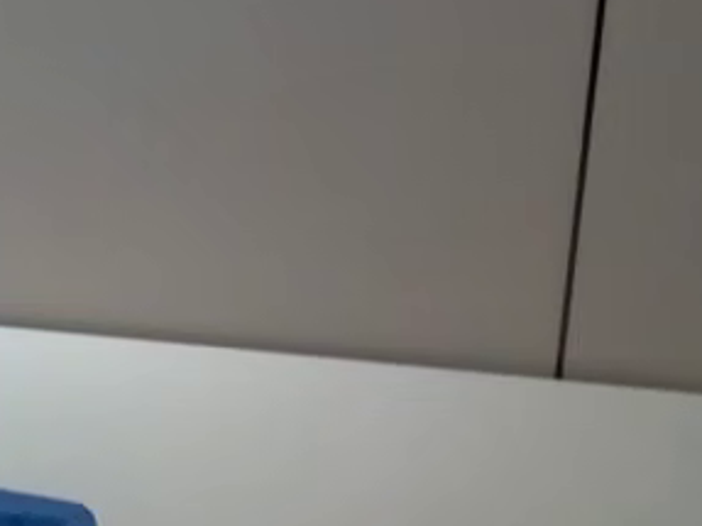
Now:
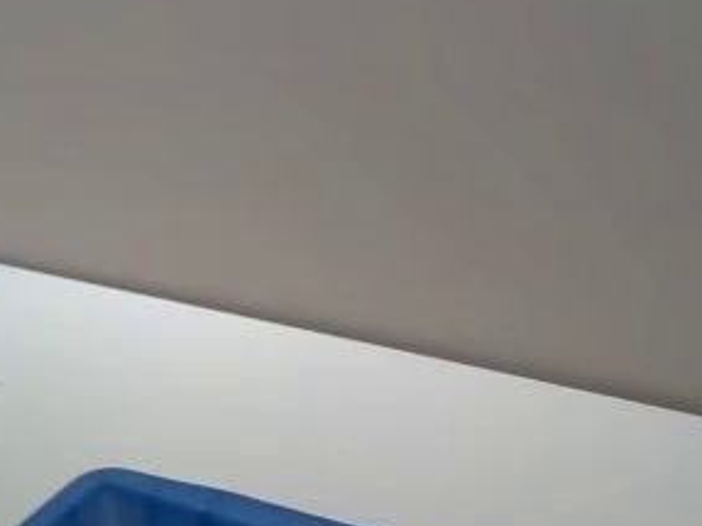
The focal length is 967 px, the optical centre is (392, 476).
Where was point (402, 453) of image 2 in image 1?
[35, 426]
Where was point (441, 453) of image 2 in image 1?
[75, 421]
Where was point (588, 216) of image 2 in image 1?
[193, 179]
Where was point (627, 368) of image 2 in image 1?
[262, 321]
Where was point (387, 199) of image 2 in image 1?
[3, 182]
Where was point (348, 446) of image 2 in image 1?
out of view
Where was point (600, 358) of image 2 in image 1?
[236, 315]
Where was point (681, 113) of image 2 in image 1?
[252, 72]
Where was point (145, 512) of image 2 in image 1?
out of view
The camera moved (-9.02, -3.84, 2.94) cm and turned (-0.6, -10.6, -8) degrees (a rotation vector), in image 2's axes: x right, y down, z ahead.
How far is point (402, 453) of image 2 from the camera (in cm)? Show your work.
Same point in image 1: (35, 426)
Lens distortion: small
Without the rotation = (35, 426) rotated by (0.6, 10.6, 8) degrees = (237, 384)
Shift in x = 237 - 402 = -165 px
Pixels from centre = 237 - 392 = -155 px
Depth = (focal length * move right - pixels from centre * move ahead) / shift = (967 * (-9.02) - (-155) * 2.94) / (-165) = (-8722.34 - (-455.7)) / (-165) = -8266.64 / (-165) = 50.1 cm
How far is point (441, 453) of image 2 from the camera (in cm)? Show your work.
Same point in image 1: (75, 421)
Lens distortion: small
Without the rotation = (75, 421) rotated by (0.6, 10.6, 8) degrees = (274, 384)
Shift in x = 274 - 441 = -167 px
Pixels from centre = 274 - 392 = -118 px
Depth = (focal length * move right - pixels from centre * move ahead) / shift = (967 * (-9.02) - (-118) * 2.94) / (-167) = (-8722.34 - (-346.92)) / (-167) = -8375.42 / (-167) = 50.2 cm
